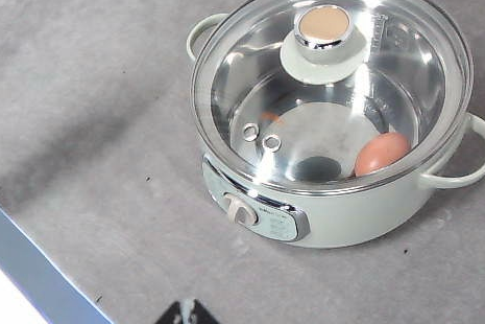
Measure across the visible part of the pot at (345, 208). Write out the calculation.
Physical size ≈ 23.6 cm
Opposite edges: (203, 150), (473, 64)
Apparent size = sqrt((473 - 203)^2 + (150 - 64)^2) = 283 px
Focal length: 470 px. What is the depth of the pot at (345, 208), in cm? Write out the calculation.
Distance from the camera = focal length * physical size / apparent size = 470 * 23.6 / 283 = 39.2 cm
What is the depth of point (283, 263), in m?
0.499
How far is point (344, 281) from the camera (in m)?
0.478
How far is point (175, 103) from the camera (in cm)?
62.3
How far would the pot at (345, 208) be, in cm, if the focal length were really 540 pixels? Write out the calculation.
Distance from the camera = focal length * physical size / apparent size = 540 * 23.6 / 283 = 45.0 cm
